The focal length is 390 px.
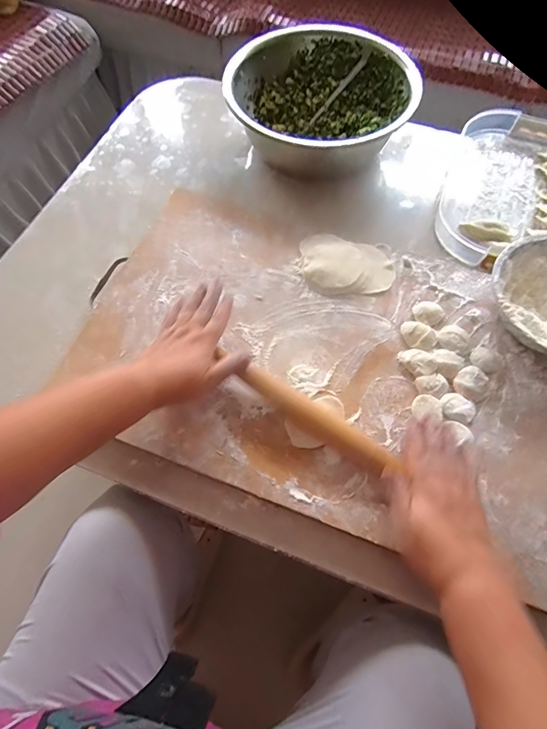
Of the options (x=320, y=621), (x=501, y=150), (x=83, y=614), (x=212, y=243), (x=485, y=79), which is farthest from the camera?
(x=485, y=79)

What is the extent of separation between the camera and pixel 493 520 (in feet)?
1.229

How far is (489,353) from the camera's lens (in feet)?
1.453

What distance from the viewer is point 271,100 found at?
632mm

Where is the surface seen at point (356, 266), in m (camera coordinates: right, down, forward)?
(0.107, -0.126, 0.494)

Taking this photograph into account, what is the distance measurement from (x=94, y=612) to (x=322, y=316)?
394mm

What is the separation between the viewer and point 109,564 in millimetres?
403

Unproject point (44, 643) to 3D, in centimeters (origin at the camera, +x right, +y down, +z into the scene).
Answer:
(-21.9, 26.6, 36.7)

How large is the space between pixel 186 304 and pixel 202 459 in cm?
17.1

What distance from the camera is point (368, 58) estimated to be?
604 mm

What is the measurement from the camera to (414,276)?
0.495m

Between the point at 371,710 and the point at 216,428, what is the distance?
0.968 ft

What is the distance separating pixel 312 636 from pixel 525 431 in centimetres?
54.8

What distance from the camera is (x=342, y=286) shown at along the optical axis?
19.13 inches

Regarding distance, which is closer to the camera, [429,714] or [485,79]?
[429,714]

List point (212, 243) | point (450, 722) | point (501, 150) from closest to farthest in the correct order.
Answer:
1. point (450, 722)
2. point (212, 243)
3. point (501, 150)

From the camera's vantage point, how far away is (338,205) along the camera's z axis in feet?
1.893

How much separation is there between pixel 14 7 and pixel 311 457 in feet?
4.214

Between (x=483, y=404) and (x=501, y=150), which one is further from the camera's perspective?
(x=501, y=150)

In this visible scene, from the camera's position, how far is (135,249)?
523 mm

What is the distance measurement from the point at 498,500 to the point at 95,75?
4.213 feet

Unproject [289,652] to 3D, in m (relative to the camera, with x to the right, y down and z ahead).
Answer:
(0.030, 0.518, 0.695)

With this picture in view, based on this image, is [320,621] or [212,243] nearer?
[212,243]
